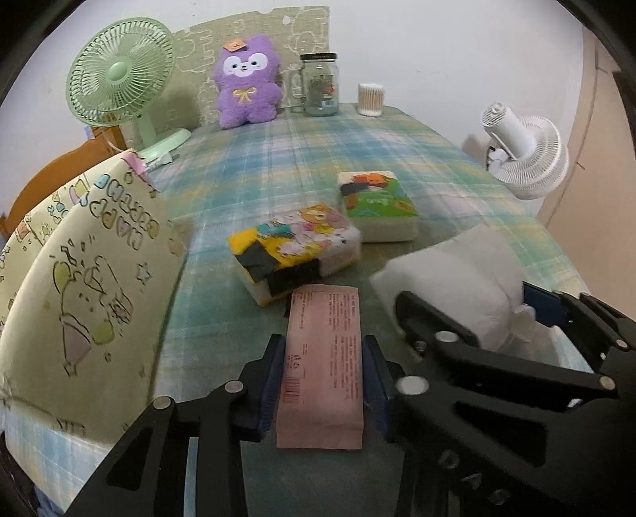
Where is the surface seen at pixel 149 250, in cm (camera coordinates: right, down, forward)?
(-10.4, -1.7, 12.2)

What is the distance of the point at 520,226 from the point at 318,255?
0.222m

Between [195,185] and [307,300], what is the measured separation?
222 mm

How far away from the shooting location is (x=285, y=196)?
0.220 meters

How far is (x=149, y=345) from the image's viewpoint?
0.114 meters

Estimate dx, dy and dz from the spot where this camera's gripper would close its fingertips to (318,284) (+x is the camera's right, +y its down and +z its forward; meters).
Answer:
(-0.001, -0.031, 0.024)

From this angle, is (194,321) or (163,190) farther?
(163,190)

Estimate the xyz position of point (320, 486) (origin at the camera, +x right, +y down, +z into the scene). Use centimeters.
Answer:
(0.0, 9.6, 8.2)

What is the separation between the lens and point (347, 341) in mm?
117

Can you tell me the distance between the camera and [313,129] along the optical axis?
0.353 metres

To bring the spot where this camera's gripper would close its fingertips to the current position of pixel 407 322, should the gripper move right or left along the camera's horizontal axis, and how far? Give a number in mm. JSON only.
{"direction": "right", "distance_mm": 36}

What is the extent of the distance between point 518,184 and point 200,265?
28.04 inches

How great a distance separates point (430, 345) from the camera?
74 millimetres

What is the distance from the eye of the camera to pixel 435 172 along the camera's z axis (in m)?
0.252

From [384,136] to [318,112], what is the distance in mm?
165

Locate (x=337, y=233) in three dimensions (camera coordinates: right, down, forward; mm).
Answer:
(10, -26, 143)

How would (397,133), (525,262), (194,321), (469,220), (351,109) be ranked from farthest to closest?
1. (351,109)
2. (397,133)
3. (469,220)
4. (525,262)
5. (194,321)

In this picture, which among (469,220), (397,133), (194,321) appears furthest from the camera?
(397,133)

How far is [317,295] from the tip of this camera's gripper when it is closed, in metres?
0.026

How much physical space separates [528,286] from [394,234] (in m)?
0.100

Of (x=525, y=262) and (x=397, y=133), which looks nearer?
(x=525, y=262)

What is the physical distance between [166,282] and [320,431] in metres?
0.132

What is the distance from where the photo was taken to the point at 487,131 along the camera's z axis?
434mm

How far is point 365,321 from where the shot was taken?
137 millimetres

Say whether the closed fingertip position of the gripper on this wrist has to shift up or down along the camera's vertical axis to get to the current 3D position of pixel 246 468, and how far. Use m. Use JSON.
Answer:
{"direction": "down", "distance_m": 0.056}

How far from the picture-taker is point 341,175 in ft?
0.652

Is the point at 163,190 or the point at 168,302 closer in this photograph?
the point at 168,302
